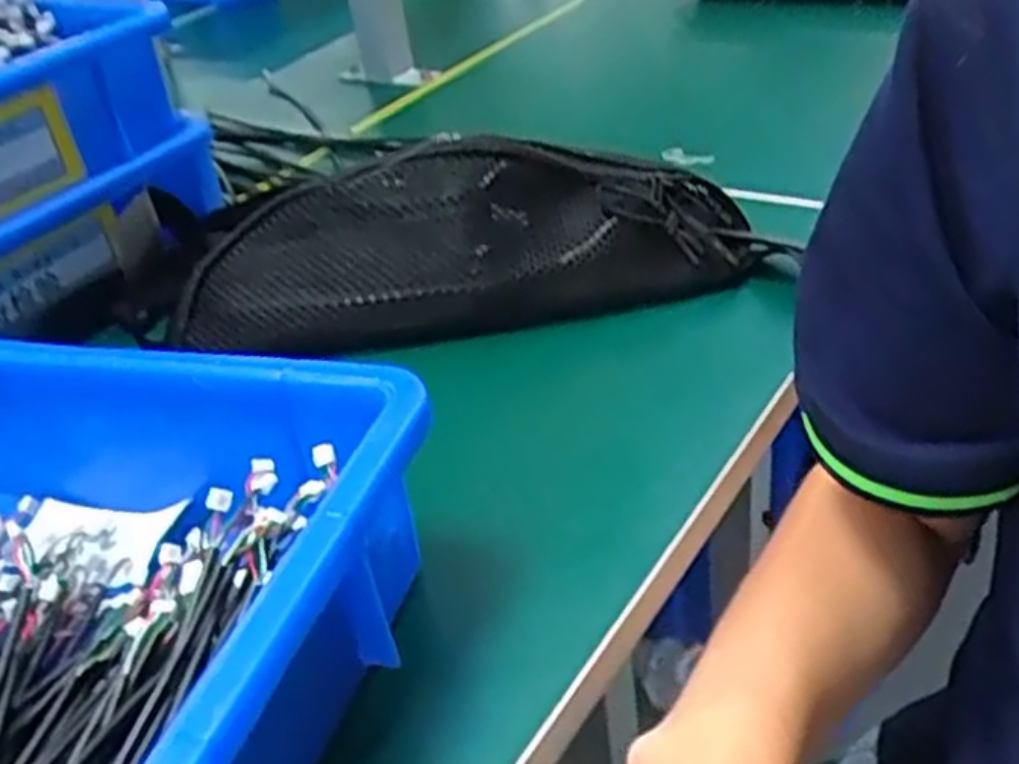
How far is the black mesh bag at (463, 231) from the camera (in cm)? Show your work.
Endpoints: (176, 311), (748, 224)
Actual size: about 28.2 cm
Size in pixels = sqrt((748 - 176)^2 + (311 - 224)^2) = 579 px
Focal length: about 990 px
Depth = focal length * actual size / size in pixels = 990 * 28.2 / 579 = 48.2 cm
